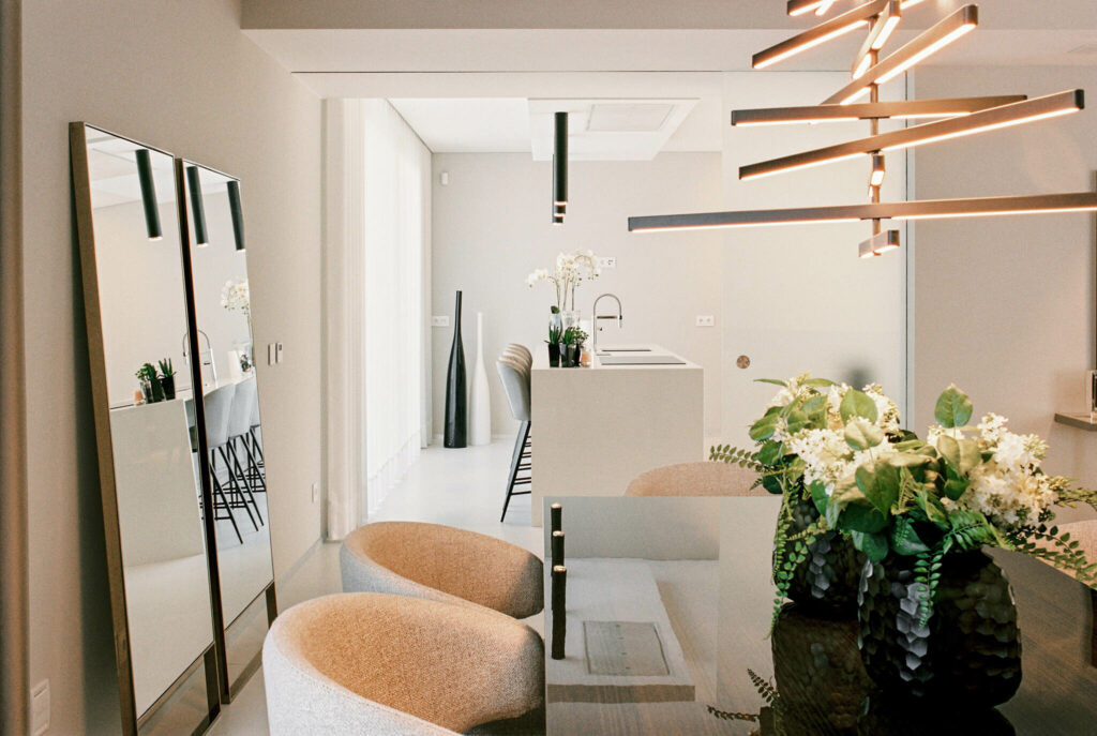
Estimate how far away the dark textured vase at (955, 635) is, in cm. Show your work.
Endpoints: (858, 630), (1020, 630)
Actual size ≈ 20.7 cm
Apparent size = 1020 − 858 = 162 px
Focal length ≈ 910 px
Distance = focal length × actual size ÷ apparent size = 910 × 20.7 ÷ 162 = 116.3 cm
